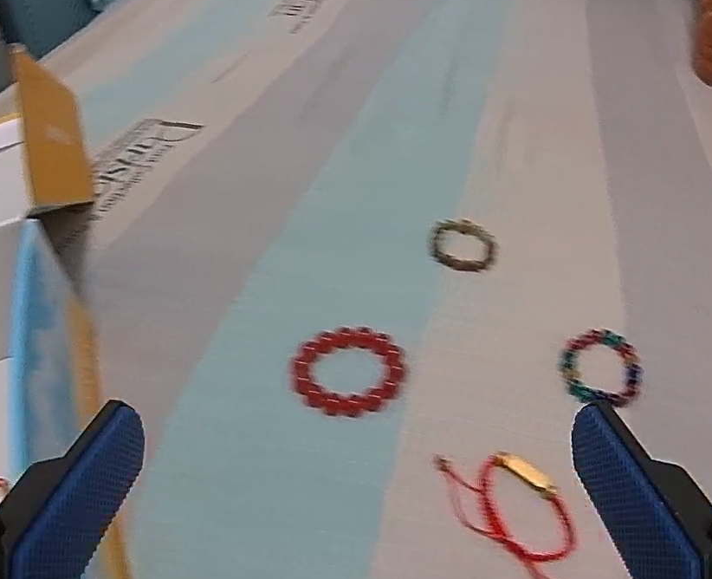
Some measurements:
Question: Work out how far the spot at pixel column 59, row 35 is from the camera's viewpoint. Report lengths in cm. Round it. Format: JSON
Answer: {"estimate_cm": 96}

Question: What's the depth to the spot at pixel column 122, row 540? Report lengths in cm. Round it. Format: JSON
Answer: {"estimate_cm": 28}

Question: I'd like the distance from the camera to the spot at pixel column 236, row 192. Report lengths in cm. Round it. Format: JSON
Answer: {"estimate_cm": 51}

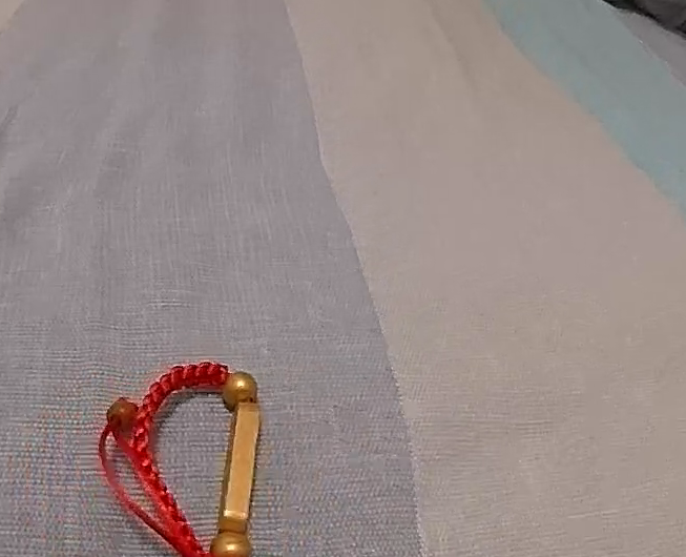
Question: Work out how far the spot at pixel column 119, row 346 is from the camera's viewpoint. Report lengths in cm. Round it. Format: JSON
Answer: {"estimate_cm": 15}

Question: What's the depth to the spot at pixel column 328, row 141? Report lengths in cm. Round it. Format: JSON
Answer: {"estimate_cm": 23}

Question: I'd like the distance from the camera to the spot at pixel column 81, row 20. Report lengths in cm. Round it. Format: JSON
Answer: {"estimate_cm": 29}

